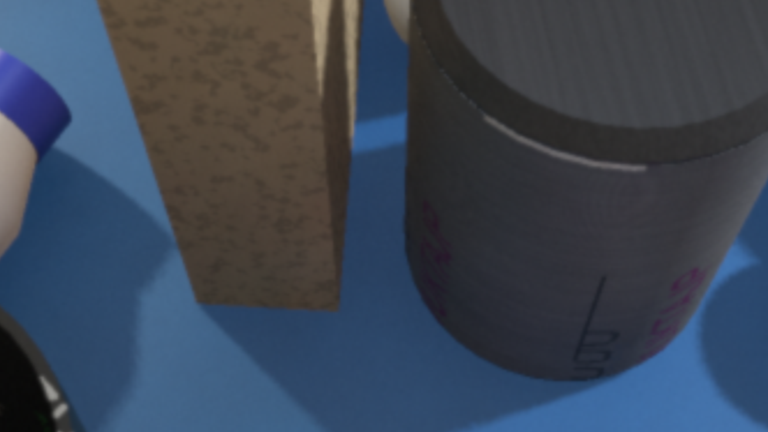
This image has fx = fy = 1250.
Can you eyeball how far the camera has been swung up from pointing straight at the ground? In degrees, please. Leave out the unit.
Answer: 27
